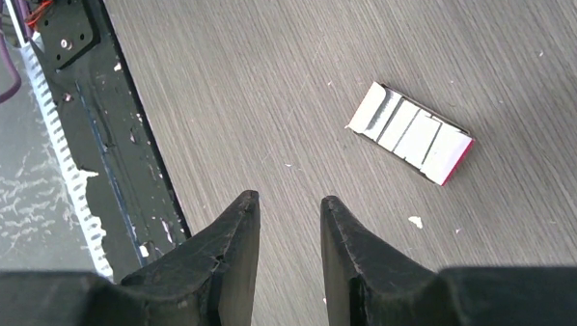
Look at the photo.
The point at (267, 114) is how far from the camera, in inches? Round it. 13 inches.
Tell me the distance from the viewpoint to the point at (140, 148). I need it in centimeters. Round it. 40 centimeters.
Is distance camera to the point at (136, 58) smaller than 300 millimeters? No.
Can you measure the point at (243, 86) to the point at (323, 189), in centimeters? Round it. 11 centimeters.
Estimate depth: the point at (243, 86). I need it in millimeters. 341 millimeters.
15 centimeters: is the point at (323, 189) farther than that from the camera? Yes.
